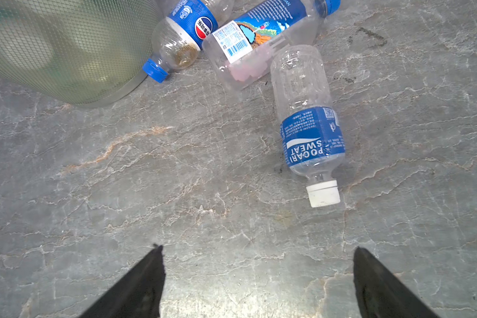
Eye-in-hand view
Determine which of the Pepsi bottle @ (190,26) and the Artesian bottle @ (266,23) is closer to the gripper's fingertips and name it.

Artesian bottle

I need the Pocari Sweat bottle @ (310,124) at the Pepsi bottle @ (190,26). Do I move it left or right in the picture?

left

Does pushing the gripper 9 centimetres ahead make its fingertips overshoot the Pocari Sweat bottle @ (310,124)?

nope

